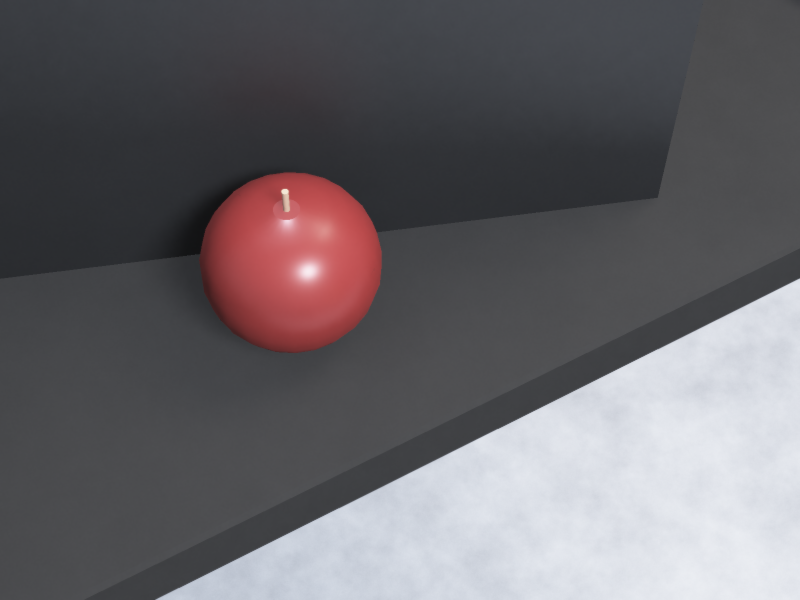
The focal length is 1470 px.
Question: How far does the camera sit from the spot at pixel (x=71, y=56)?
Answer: 504 millimeters

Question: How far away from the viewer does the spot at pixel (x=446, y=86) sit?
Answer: 547 millimeters

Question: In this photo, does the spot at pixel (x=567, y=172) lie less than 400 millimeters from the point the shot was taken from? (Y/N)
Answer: N

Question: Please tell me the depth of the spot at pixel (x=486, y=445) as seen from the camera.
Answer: 1365 millimeters

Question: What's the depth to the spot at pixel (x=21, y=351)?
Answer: 574 millimeters

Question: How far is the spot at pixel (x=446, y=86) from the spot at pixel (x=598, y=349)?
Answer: 122 millimeters

